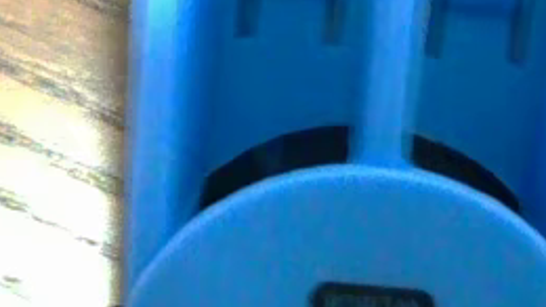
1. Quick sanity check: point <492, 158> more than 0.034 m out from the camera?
yes
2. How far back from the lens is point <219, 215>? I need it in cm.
6.7 cm
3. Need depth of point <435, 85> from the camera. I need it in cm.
7.5 cm
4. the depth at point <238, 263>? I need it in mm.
68 mm
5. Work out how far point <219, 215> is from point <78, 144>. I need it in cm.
3.6 cm
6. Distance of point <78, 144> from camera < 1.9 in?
no
